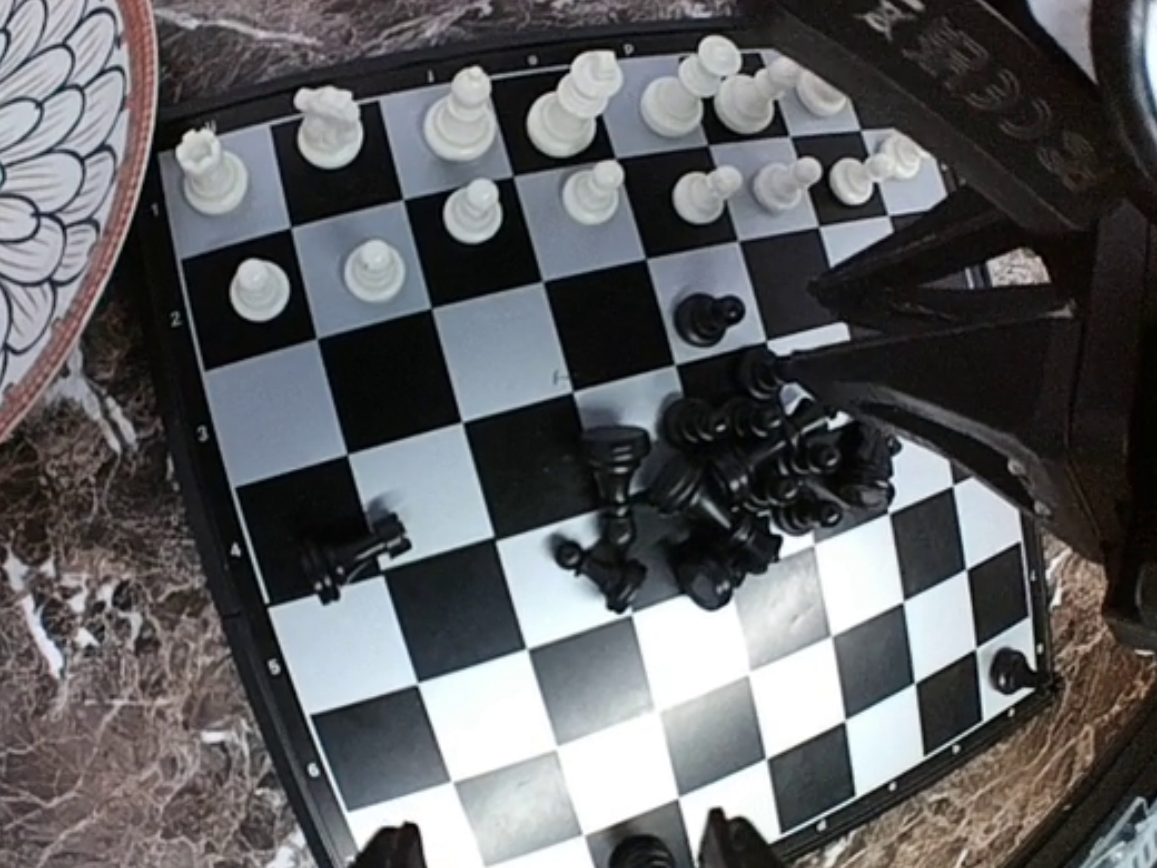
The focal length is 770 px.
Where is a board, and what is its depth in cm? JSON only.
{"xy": [472, 699], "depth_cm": 20.3}
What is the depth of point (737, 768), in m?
0.222
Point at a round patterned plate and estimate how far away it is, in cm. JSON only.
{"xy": [3, 32], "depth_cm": 17.3}
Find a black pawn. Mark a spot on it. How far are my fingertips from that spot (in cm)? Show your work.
Where the fingertips would meet: at (564, 857), depth ~ 9.2 cm
Black pawn: at (706, 317), depth ~ 20.8 cm
Forward = object depth - fingertip depth = 20.8 - 9.2 = 11.6 cm
Right of the fingertips ~ 4.2 cm
Down from the fingertips ~ -9.2 cm
Distance = sqrt(forward**2 + right**2 + down**2) = sqrt(11.6**2 + 4.2**2 + (-9.2)**2) = 15.4 cm
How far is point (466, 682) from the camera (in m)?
0.203
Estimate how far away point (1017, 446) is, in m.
0.098
